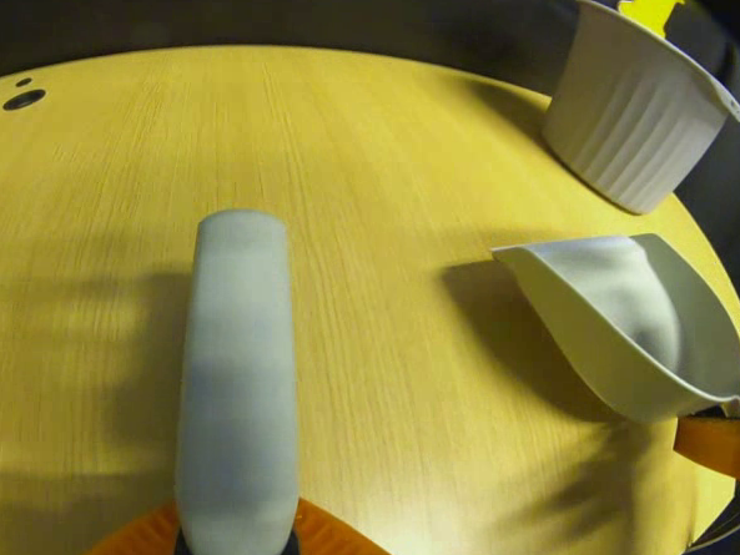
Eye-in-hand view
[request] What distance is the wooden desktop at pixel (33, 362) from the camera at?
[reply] about 15cm
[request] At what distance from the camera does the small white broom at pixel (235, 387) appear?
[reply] about 11cm
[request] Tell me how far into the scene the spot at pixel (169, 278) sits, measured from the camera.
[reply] about 21cm
